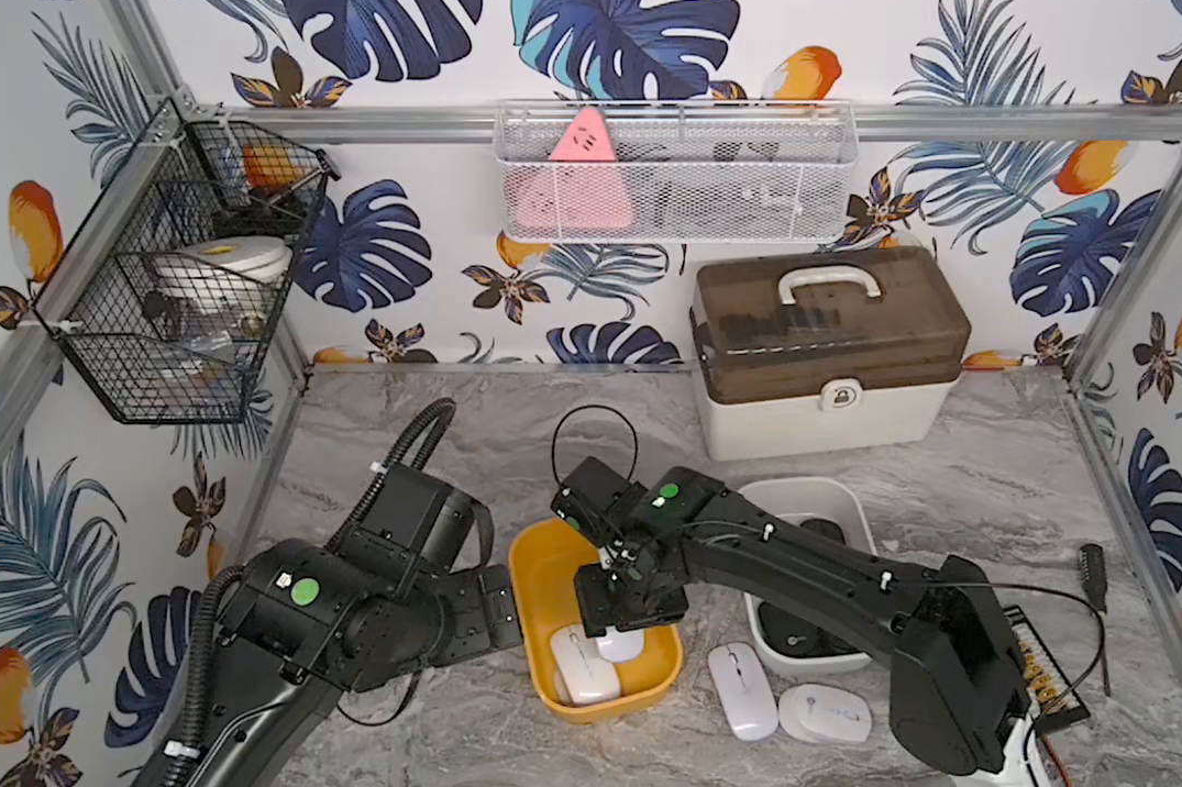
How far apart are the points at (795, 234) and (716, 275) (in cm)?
12.7
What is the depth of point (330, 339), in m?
1.234
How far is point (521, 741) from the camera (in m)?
0.886
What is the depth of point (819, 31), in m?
0.888
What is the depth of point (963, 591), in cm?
54.4
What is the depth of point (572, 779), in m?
0.861
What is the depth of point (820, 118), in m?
0.931
